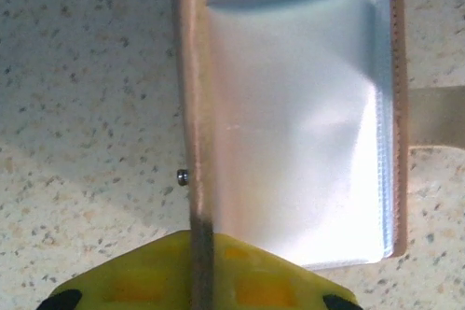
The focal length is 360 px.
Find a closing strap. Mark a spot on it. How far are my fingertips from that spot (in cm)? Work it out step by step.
Where the fingertips would meet: at (200, 254), depth ≈ 9.3 cm
Closing strap: at (453, 117), depth ≈ 12.4 cm
Forward = object depth − fingertip depth = 12.4 − 9.3 = 3.1 cm
Right of the fingertips ≈ 8.8 cm
Down from the fingertips ≈ -3.6 cm
Straight-line distance = √(forward² + right² + down²) = √(3.1² + 8.8² + (-3.6)²) = 10.0 cm
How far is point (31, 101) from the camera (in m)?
0.14
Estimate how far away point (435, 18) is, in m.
0.13
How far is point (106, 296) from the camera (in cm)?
6.2
